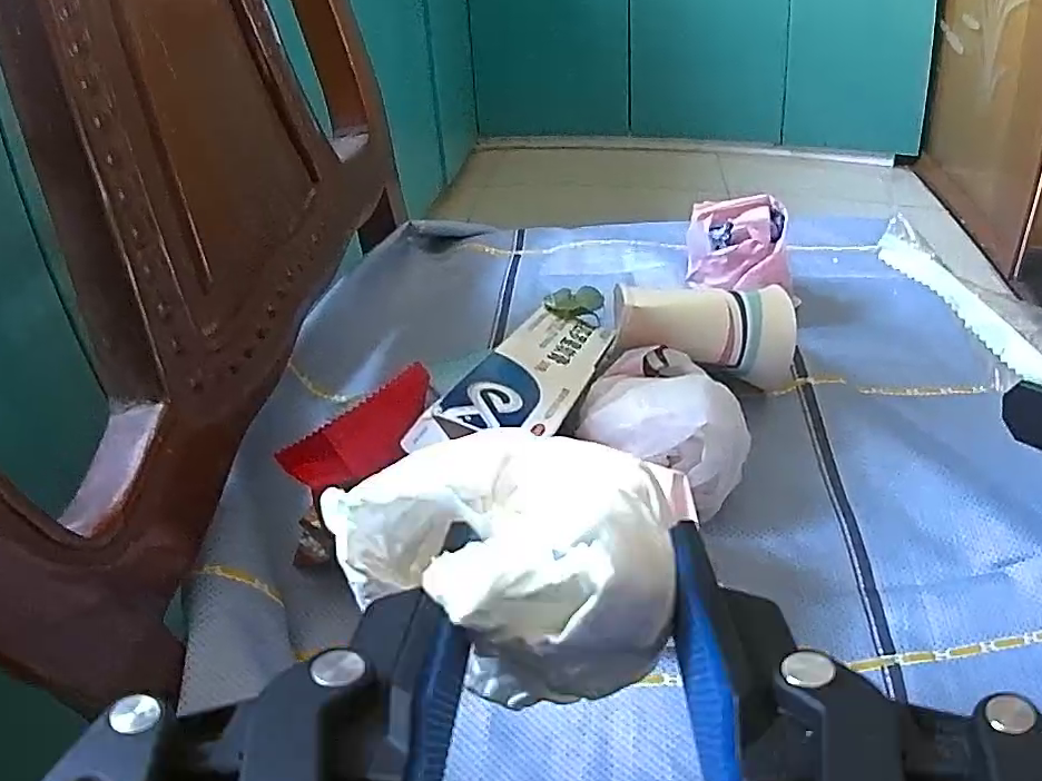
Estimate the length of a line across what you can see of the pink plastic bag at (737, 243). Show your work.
Actual span ≈ 5.8 cm
Endpoints: (687, 243), (785, 243)
Span in the image = 785 − 687 = 98 px
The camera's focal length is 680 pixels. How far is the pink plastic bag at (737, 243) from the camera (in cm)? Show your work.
Depth = focal length × actual span ÷ span in the image = 680 × 5.8 ÷ 98 = 40.2 cm
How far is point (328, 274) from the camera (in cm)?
33.9
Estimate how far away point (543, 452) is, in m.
0.12
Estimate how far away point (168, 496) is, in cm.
19.4
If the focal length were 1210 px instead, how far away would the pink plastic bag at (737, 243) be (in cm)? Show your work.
Depth = focal length × actual span ÷ span in the image = 1210 × 5.8 ÷ 98 = 71.6 cm
